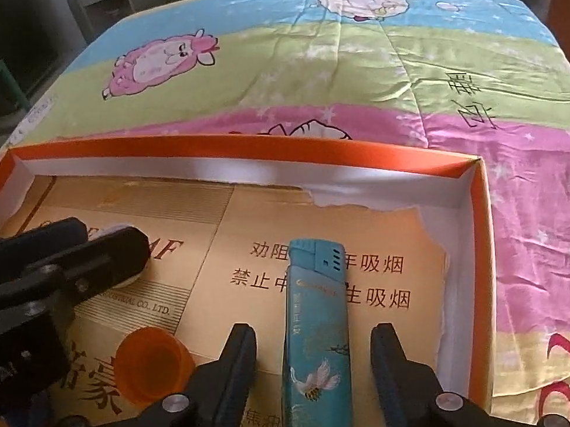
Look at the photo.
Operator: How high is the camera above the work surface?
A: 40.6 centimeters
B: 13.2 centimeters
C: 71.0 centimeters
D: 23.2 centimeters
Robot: B
